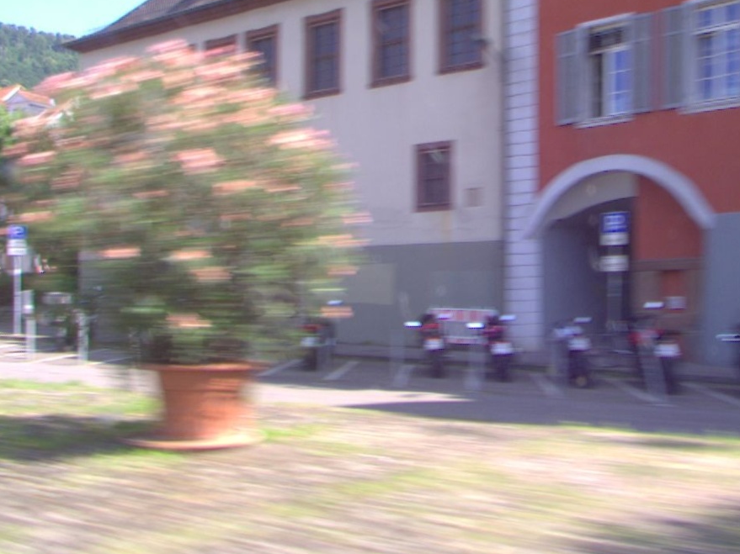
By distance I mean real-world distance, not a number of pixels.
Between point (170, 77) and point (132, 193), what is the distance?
0.78 metres

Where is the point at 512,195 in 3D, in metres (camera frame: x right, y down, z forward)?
(3.48, -1.92, 19.96)

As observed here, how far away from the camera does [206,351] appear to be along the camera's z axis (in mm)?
6102

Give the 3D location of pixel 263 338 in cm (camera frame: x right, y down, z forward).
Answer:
(-71, 41, 599)

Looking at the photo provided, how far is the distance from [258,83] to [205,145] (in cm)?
117

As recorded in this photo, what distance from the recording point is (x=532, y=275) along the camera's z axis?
778 inches

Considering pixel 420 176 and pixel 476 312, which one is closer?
pixel 476 312

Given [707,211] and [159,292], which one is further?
[707,211]

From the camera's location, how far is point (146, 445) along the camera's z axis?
610 centimetres

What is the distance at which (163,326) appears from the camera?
5.79 meters

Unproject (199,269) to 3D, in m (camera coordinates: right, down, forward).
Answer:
(-1.05, -0.04, 5.53)

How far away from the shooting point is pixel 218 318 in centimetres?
636

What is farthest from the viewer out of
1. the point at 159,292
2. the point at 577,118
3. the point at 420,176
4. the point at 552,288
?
the point at 420,176

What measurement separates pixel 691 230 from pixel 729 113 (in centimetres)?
251

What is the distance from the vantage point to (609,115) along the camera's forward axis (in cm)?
1818

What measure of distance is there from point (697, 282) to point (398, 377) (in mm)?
6969

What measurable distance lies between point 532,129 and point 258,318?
47.5ft

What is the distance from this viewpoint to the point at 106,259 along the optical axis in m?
5.43

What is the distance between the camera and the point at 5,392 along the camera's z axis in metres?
9.88

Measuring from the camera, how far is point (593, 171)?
60.2 feet

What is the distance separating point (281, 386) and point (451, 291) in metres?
7.46

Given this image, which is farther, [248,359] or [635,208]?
[635,208]

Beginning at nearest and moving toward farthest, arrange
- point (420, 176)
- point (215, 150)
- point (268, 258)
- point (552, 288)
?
point (215, 150)
point (268, 258)
point (552, 288)
point (420, 176)
